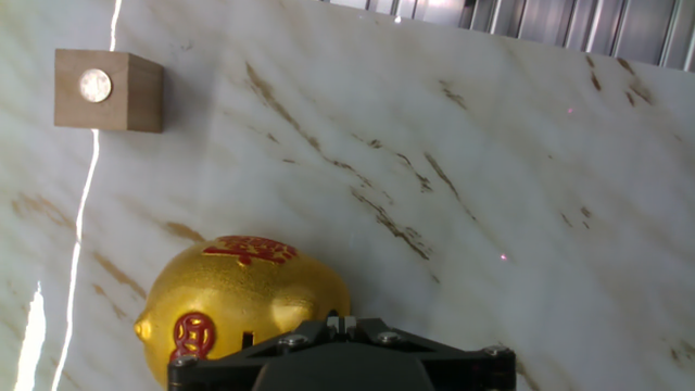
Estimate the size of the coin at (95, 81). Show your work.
Actual size ~ 2.5 cm
Opposite edges: (95, 68), (95, 102)
Apparent size = 102 - 68 = 34 px
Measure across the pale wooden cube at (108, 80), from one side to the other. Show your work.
Actual size ~ 5.7 cm
Opposite edges: (106, 128), (110, 52)
Apparent size = sqrt((110 - 106)**2 + (128 - 52)**2) = 76 px
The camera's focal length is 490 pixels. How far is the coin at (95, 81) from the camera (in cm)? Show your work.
Depth = focal length * actual size / apparent size = 490 * 2.5 / 34 = 36.0 cm
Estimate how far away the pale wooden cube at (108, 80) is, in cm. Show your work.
Depth = focal length * actual size / apparent size = 490 * 5.7 / 76 = 36.8 cm
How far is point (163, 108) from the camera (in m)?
0.433
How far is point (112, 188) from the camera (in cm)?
44.2
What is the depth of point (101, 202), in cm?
44.3
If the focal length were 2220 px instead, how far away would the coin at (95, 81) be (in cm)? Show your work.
Depth = focal length * actual size / apparent size = 2220 * 2.5 / 34 = 163.2 cm
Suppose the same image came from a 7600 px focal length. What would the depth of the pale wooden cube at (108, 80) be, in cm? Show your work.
Depth = focal length * actual size / apparent size = 7600 * 5.7 / 76 = 570.0 cm
